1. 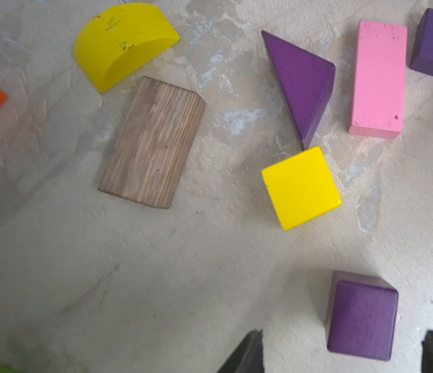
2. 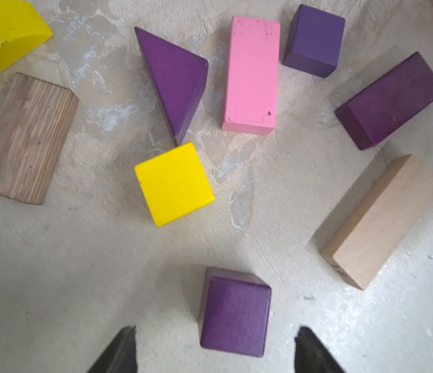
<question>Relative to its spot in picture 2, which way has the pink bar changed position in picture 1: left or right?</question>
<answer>right</answer>
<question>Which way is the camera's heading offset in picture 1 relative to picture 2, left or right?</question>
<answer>left</answer>
